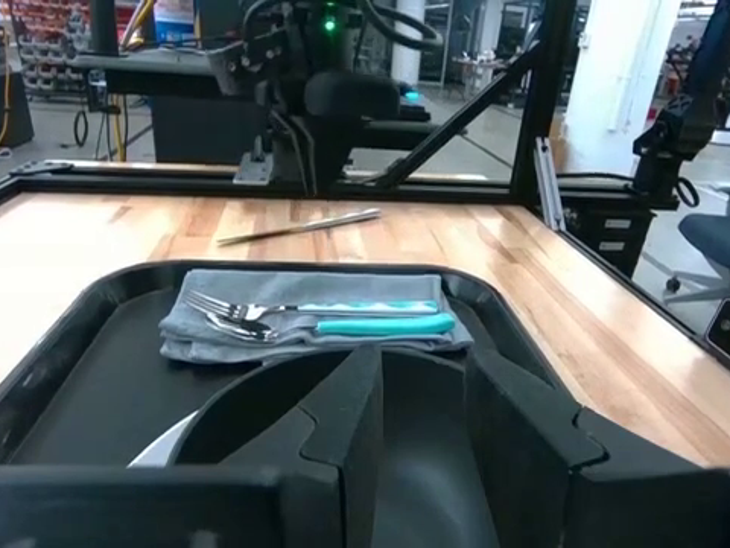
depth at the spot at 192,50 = 117cm
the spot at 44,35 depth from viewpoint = 432cm
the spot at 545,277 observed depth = 54cm
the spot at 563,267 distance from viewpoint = 57cm
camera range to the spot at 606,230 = 83cm
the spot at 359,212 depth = 68cm
